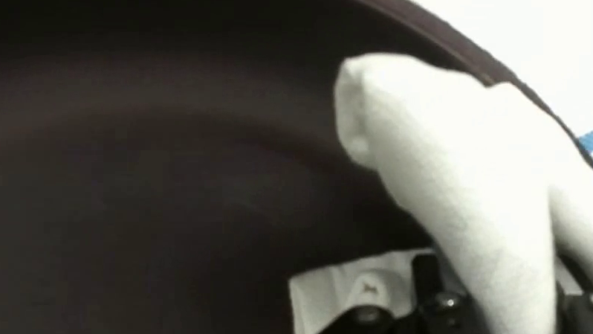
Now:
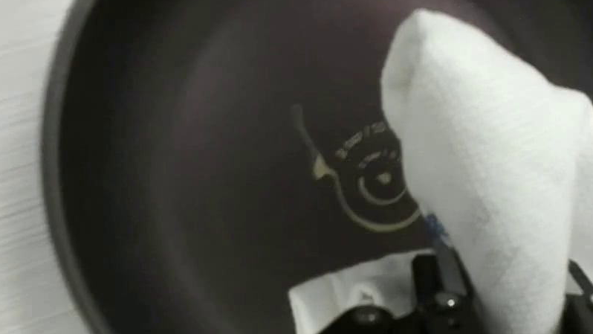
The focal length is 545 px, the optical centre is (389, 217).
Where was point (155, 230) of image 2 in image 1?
out of view
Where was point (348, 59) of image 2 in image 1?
[101, 286]
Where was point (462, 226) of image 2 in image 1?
moved
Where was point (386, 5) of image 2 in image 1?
[171, 196]
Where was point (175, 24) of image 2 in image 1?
out of view
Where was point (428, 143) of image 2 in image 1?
moved
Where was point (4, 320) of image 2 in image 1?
out of view
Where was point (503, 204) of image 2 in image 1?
moved
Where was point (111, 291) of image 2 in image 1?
out of view
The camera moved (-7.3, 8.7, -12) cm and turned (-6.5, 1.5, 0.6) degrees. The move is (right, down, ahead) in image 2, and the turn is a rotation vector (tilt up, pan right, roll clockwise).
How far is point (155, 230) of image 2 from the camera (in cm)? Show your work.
Match in image 1: out of view, so can't triangulate
Depth ~ 27.5 cm
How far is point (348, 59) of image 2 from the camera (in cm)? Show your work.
Match in image 1: (101, 286)
Lens distortion: small
With the camera's turn undone = (101, 286) rotated by (6.5, -1.5, -0.6) degrees = (85, 227)
Parallax in x = 85 - 348 = -263 px
Pixels from centre = 85 - 389 = -304 px
Depth = (focal length * move right - pixels from centre * move ahead) / parallax = (545 * (-7.3) - (-304) * (-12)) / (-263) = (-3978.5 - 3648) / (-263) = -7626.5 / (-263) = 29.0 cm
